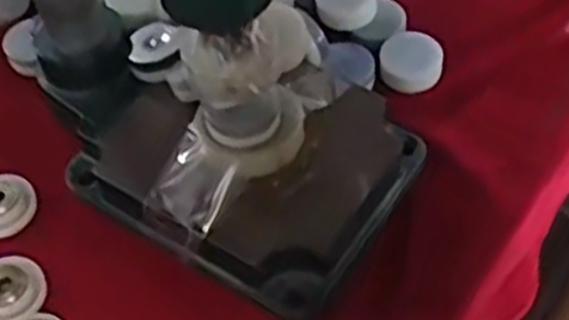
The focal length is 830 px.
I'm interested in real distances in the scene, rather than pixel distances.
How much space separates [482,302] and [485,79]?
0.120m

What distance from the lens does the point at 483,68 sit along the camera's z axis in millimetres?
446

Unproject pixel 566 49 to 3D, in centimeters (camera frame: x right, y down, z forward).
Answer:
(15.5, -6.1, 45.3)

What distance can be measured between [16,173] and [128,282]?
0.282 feet

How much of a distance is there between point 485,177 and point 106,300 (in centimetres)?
19.3

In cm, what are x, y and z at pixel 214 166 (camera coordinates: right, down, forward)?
(-3.2, 0.3, 37.9)

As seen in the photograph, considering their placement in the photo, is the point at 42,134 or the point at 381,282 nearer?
the point at 381,282

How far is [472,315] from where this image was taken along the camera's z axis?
399 mm

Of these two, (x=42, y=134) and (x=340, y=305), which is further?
(x=42, y=134)

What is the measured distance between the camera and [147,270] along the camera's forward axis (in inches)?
15.40

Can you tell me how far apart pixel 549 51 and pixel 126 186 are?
0.238 meters

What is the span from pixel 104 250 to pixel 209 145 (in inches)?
2.92

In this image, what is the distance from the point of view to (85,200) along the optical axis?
0.412 meters

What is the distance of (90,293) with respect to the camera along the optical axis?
386mm

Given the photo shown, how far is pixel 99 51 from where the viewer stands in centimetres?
41.9

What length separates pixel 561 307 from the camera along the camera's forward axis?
132.4cm

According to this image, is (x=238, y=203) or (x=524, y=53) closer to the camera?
(x=238, y=203)

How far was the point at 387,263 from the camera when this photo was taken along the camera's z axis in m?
0.382

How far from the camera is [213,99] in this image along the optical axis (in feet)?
1.134

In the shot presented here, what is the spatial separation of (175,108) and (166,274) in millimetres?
80

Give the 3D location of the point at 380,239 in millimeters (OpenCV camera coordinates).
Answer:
(45, 37, 387)
